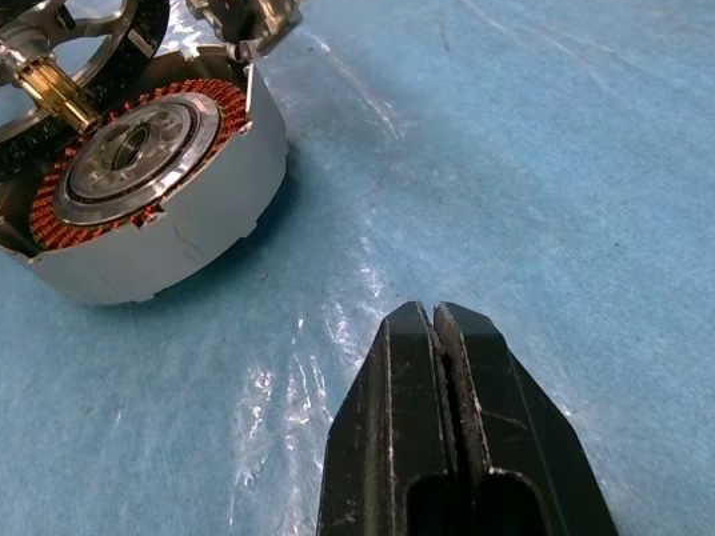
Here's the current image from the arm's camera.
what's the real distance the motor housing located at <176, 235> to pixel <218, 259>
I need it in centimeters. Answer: 3.3 cm
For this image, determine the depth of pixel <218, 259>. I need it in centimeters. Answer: 17.4 cm
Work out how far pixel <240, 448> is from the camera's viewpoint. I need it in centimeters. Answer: 13.3 cm
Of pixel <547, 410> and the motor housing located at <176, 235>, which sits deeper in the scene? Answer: the motor housing located at <176, 235>
